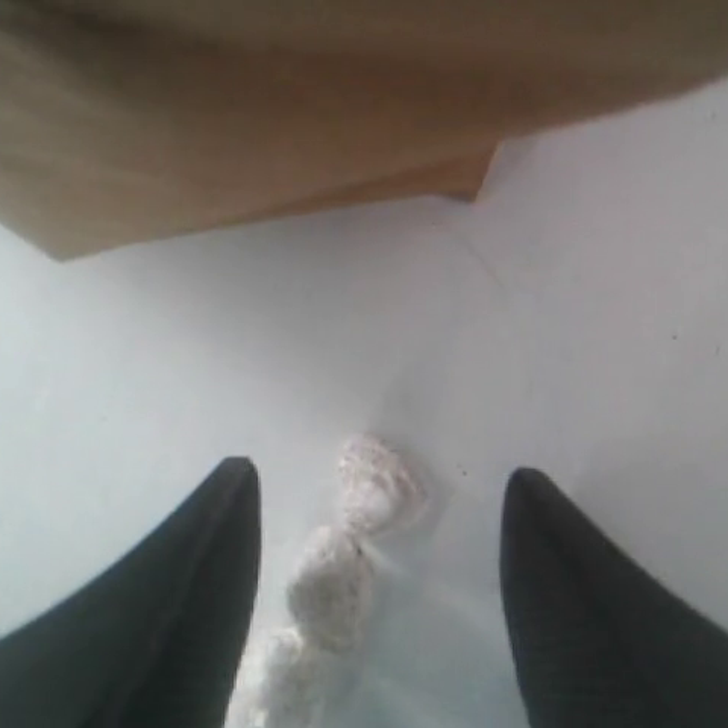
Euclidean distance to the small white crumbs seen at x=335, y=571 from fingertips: 2.3 centimetres
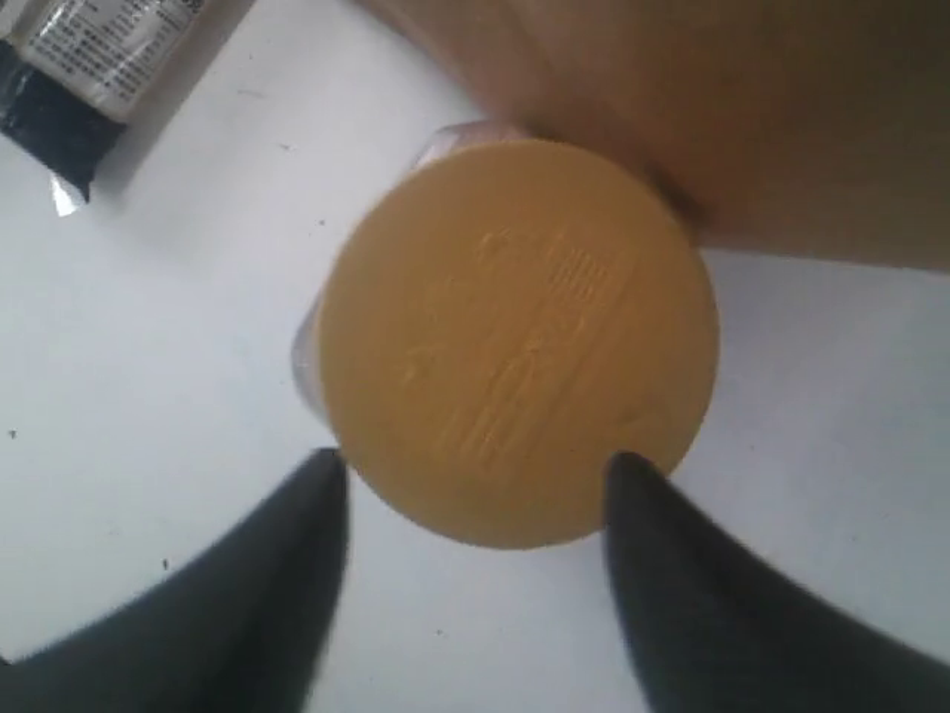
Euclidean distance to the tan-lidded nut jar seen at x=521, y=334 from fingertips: 4.4 centimetres
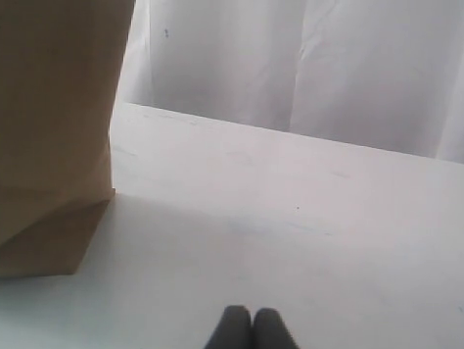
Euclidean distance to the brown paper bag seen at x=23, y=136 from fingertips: 25.7 centimetres
